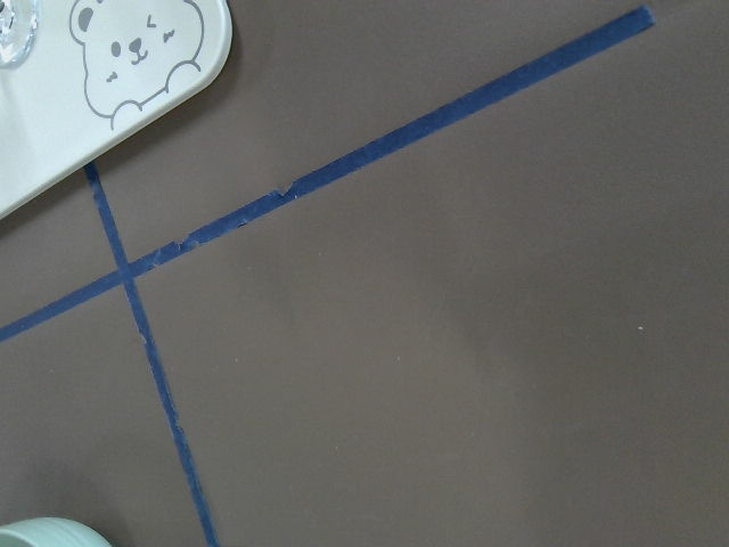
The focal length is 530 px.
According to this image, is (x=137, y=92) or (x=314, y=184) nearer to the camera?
(x=314, y=184)

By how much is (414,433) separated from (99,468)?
23.8 centimetres

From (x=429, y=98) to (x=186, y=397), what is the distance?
23.2cm

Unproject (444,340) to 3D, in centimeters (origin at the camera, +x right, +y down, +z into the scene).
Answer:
(4.0, 3.5, 26.6)

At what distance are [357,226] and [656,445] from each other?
0.174 meters

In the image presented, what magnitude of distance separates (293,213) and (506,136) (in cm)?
12.0

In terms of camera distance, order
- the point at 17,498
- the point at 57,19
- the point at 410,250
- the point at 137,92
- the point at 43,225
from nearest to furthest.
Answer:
the point at 410,250
the point at 137,92
the point at 57,19
the point at 43,225
the point at 17,498

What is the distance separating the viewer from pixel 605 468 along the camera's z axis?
0.241m

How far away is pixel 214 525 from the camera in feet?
1.094

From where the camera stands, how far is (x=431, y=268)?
0.872ft

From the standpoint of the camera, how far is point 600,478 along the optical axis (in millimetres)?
243

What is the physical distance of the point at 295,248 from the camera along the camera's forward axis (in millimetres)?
295

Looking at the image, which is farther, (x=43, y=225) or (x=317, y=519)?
(x=43, y=225)

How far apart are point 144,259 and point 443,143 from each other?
0.205m

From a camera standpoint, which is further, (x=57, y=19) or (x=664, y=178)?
(x=57, y=19)

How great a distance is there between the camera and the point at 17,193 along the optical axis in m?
0.375

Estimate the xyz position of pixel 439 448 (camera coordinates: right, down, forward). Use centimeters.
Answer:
(3.8, 9.1, 27.2)

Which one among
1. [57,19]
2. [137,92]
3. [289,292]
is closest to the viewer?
[289,292]

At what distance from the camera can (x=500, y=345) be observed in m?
0.256

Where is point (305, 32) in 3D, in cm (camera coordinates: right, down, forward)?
(-3.2, -12.8, 28.1)

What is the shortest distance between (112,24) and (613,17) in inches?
11.38

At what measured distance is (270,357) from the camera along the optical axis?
0.307 meters

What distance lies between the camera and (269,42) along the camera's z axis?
290 millimetres
